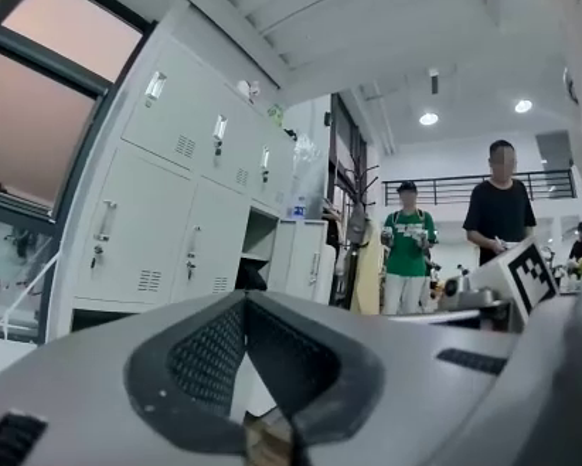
How far into the scene is the spot at pixel <85, 199>, counting from the camera?
(A) 23.7 inches
(B) 15.1 inches
Answer: (B) 15.1 inches
How far away from the viewer does the spot at pixel <271, 285> sit?
(A) 85.9 inches
(B) 21.4 inches
(C) 42.9 inches
Answer: (C) 42.9 inches
Of the spot at pixel <88, 77> and the spot at pixel <409, 286>, which is a longer way from the camera?
(A) the spot at pixel <409, 286>
(B) the spot at pixel <88, 77>
Answer: (A) the spot at pixel <409, 286>
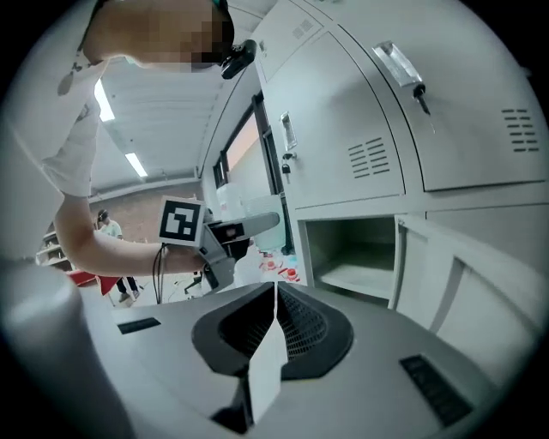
How far into the scene is the spot at pixel <184, 163>, counting from the camera?
(A) 70.8 inches
(B) 125.7 inches
Answer: (B) 125.7 inches
How far away from the viewer does the spot at pixel <385, 253> sit?
(A) 7.5 inches
(B) 16.3 inches
(C) 35.1 inches
Answer: (B) 16.3 inches
Of the spot at pixel <337, 196> and the spot at pixel <171, 243>, which is a longer way from the camera?
(A) the spot at pixel <337, 196>
(B) the spot at pixel <171, 243>
Answer: (A) the spot at pixel <337, 196>
